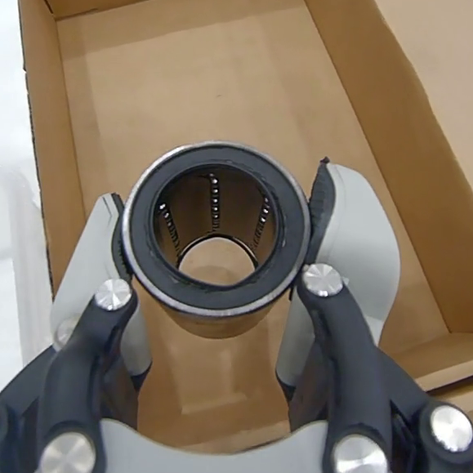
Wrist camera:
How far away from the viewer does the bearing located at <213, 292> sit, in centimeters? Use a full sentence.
The estimated depth of the bearing located at <213, 292> from the camera is 10 centimeters.
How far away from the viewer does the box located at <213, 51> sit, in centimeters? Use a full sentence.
The estimated depth of the box located at <213, 51> from the camera is 30 centimeters.
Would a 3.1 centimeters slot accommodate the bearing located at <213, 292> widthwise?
no
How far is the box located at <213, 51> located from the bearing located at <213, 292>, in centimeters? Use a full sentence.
The Euclidean distance from the box located at <213, 51> to the bearing located at <213, 292> measures 24 centimeters.
